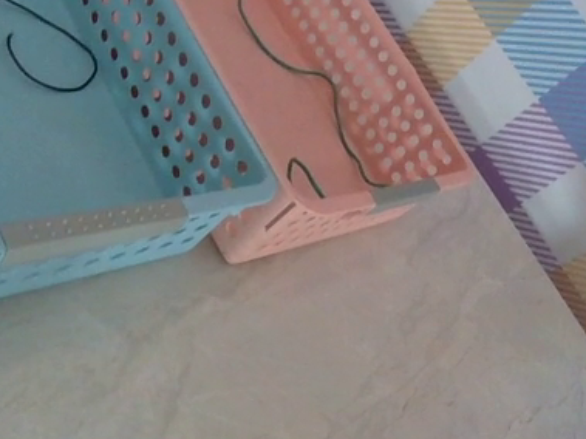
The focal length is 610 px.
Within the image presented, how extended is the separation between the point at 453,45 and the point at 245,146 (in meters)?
0.492

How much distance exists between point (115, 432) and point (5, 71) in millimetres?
214

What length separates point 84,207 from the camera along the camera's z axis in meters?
0.345

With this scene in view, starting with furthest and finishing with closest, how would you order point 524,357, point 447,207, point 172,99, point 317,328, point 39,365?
point 447,207 > point 524,357 > point 317,328 > point 172,99 > point 39,365

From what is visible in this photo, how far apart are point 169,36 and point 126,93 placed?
5.3 cm

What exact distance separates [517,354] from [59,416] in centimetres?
38.6

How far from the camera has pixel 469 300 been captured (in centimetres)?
51.7

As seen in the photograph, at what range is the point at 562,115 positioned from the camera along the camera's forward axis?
663mm

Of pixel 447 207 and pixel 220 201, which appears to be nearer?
pixel 220 201

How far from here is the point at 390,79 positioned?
0.504m

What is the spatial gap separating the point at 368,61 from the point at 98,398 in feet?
1.143

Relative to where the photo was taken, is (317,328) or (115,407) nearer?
(115,407)

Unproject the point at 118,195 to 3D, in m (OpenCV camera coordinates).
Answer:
(-0.100, -0.013, 0.363)

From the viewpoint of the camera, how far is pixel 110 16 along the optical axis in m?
0.393

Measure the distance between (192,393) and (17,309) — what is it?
0.312ft

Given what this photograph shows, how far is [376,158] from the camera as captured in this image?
0.521 metres

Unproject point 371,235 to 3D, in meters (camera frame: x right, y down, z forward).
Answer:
(0.064, 0.013, 0.487)

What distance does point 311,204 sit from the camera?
328mm

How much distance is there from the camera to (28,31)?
0.391 m

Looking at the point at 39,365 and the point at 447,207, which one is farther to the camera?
the point at 447,207

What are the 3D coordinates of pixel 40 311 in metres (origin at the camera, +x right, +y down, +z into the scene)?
(-0.121, 0.045, 0.303)

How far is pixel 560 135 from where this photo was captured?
667 millimetres

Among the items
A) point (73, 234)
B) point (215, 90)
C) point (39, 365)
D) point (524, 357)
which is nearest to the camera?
point (73, 234)
